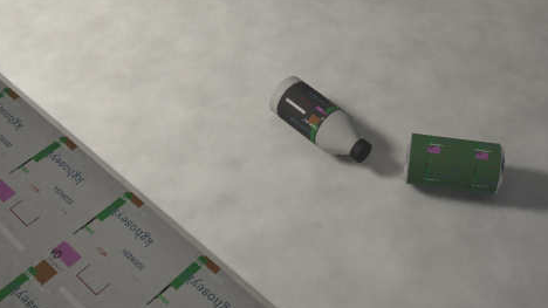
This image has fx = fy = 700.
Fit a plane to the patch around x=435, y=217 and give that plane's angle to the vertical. about 90 deg
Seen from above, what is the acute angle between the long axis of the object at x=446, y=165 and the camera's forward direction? about 73 deg
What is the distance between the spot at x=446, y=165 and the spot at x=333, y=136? about 15.2 cm
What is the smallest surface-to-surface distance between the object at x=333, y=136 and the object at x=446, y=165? about 4.6 cm
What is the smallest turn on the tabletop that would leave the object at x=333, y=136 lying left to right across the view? about 47 deg
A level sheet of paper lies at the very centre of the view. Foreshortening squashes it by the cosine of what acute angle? about 38 deg
